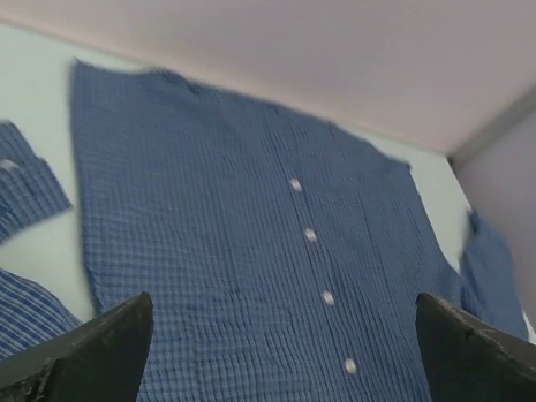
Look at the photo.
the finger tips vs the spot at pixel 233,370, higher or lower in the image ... Higher.
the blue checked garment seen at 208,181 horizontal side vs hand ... Left.
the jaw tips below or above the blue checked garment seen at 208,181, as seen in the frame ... Below.
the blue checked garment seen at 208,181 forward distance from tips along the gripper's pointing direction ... 327 mm.
